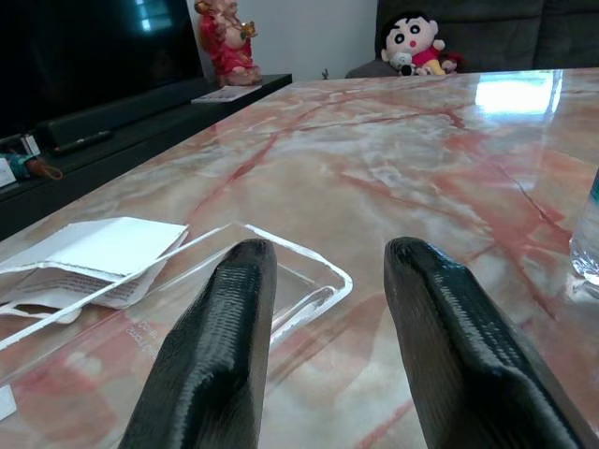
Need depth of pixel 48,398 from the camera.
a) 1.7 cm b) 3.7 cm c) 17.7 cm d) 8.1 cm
c
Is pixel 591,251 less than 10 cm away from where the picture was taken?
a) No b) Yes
a
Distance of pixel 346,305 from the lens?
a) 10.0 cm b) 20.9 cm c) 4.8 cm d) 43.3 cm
b
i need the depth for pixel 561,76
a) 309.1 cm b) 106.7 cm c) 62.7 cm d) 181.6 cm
c
